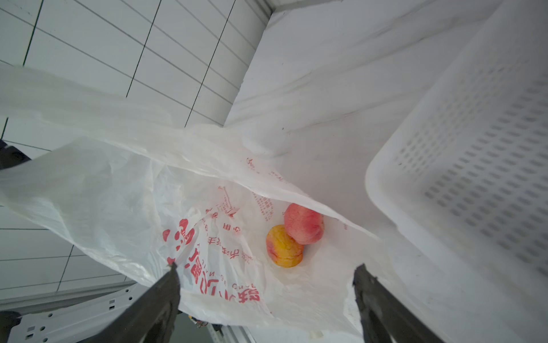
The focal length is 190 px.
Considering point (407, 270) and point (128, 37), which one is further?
point (128, 37)

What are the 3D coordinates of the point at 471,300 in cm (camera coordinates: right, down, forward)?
(24.1, 14.0, 22.3)

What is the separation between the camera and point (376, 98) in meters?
0.347

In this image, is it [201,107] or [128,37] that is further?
[201,107]

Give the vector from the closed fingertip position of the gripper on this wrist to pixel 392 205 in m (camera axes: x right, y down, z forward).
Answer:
(0.139, -0.016, 0.116)

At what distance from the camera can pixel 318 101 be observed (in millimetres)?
429

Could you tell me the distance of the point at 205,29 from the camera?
0.555m

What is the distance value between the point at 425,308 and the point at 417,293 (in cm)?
1.6

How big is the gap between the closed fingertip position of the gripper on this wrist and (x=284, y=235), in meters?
0.230

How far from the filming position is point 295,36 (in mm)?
528

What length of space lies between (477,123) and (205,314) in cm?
38.7

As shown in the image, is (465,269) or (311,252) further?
(311,252)

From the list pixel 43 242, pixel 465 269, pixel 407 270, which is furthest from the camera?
pixel 43 242

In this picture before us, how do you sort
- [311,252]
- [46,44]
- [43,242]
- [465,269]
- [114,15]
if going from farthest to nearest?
[43,242] > [114,15] > [46,44] > [311,252] > [465,269]

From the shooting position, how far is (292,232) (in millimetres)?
300

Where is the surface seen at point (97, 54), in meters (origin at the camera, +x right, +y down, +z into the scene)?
(-0.385, -0.249, 0.436)

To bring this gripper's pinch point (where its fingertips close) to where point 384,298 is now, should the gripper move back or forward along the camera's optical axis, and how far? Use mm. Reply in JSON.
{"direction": "back", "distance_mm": 23}

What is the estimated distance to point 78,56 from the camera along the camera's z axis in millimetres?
418

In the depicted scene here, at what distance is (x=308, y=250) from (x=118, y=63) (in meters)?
0.585

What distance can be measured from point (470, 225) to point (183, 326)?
68.1 centimetres

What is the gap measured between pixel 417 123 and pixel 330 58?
0.291 metres

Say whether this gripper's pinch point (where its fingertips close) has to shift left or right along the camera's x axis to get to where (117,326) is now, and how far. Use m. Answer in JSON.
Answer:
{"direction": "left", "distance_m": 0.049}

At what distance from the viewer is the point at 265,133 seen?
1.702 ft

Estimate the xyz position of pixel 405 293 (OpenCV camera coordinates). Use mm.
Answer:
(192, 156, 262)

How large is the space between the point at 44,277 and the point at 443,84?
0.952 m

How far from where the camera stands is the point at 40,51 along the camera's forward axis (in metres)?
0.384

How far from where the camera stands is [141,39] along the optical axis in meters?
0.475
